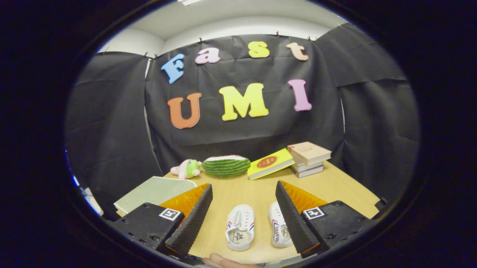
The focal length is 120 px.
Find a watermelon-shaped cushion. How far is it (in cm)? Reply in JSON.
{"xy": [226, 165], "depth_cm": 65.6}
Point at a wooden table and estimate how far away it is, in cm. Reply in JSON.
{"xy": [335, 186], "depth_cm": 37.0}
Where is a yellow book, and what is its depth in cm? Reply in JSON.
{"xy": [270, 163], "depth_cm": 65.6}
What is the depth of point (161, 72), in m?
0.881
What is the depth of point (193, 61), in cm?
88.0
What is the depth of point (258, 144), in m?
0.946
